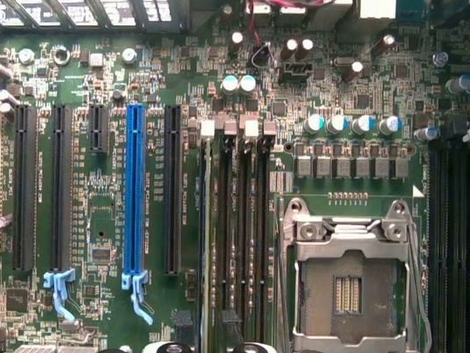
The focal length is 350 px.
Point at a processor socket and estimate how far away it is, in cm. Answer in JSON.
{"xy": [348, 286], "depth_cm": 18.5}
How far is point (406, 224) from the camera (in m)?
0.18
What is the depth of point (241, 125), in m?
0.19
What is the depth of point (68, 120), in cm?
18.7
